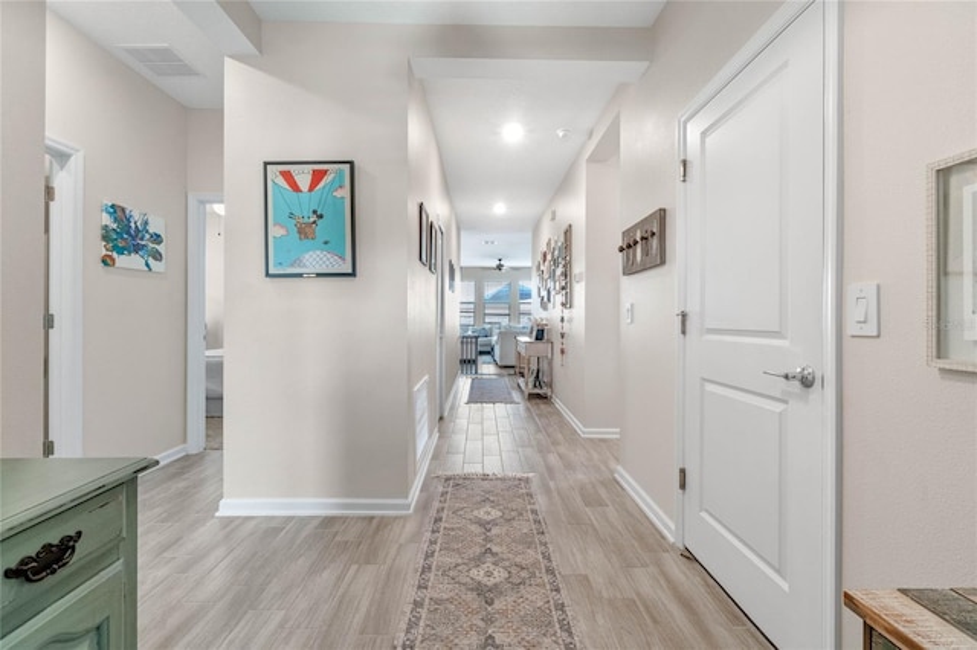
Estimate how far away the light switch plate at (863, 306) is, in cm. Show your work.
Edge pixels: (863, 282), (863, 337)
Physical size ≈ 13.7 cm
Size in pixels = 337 − 282 = 55 px
Focal length ≈ 450 px
Distance from the camera = focal length × physical size / size in pixels = 450 × 13.7 / 55 = 112.1 cm
